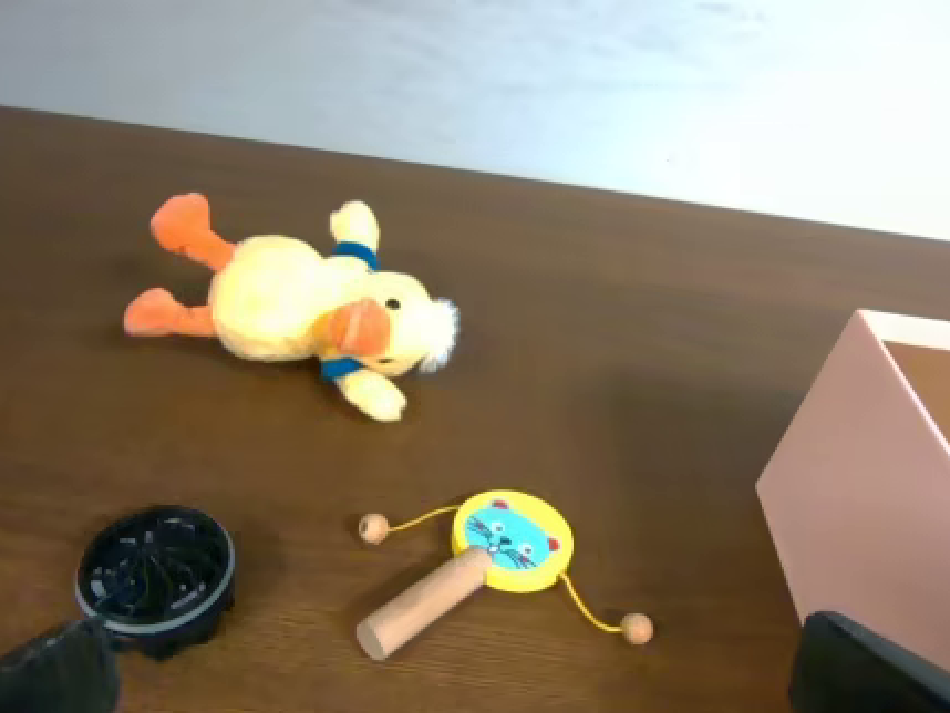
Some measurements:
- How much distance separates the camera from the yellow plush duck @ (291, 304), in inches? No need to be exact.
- 13 inches
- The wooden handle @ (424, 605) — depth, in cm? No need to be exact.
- 25 centimetres
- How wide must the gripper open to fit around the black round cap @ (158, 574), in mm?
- 53 millimetres
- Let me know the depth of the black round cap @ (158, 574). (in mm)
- 242 millimetres
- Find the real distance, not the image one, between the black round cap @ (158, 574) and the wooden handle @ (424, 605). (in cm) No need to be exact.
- 9 centimetres
